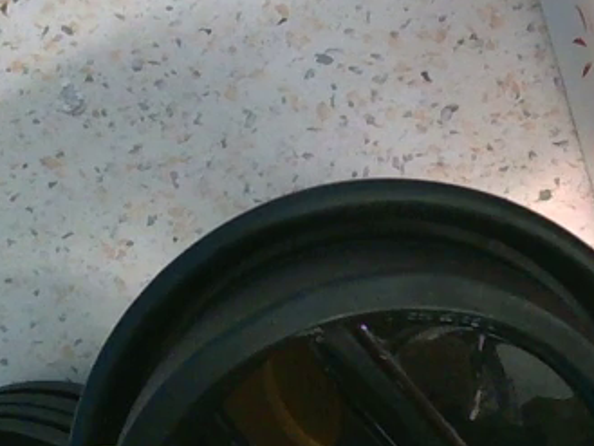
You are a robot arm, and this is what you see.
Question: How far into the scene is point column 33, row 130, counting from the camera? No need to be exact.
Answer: 0.21 meters.

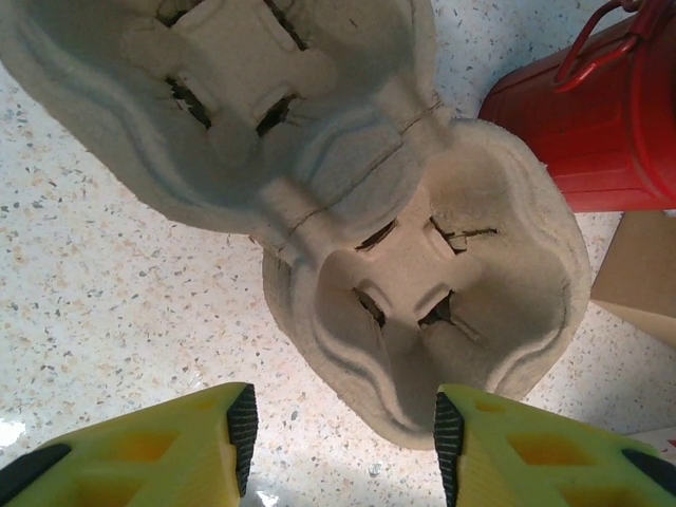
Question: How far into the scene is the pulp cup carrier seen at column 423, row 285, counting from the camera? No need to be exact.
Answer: 0.19 meters.

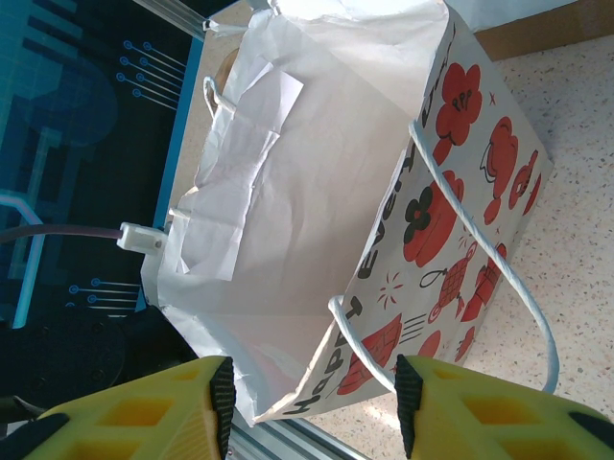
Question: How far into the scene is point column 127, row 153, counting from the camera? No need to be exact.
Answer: 0.83 meters.

